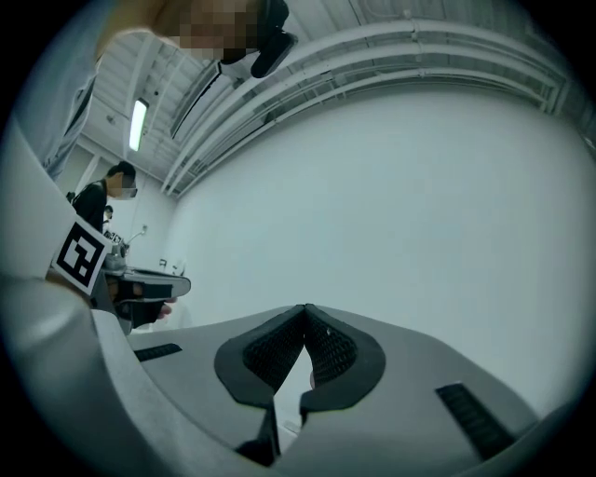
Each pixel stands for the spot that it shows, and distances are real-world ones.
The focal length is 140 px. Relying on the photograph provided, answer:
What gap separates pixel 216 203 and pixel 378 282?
1.429 meters

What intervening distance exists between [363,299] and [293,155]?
93.8cm

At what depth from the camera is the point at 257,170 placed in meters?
1.043

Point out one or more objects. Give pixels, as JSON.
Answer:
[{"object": "person", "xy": [98, 200]}]

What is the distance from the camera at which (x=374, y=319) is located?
1.247 feet

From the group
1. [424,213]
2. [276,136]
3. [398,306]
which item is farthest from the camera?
[276,136]

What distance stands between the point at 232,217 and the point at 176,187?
252.0 cm

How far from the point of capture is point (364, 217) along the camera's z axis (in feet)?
1.688

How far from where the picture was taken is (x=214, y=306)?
0.755 m

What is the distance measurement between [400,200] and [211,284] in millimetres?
1159

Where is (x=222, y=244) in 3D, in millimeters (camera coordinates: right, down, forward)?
(-576, 55, 926)

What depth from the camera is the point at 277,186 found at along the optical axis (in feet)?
2.745

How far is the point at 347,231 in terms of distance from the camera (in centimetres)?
53.0

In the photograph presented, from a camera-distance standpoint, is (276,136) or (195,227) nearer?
(276,136)

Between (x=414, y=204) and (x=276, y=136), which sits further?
(x=276, y=136)

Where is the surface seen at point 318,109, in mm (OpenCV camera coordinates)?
(141, -1163, 1019)

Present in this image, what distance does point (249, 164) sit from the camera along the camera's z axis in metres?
1.176

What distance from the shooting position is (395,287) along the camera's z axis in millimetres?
385
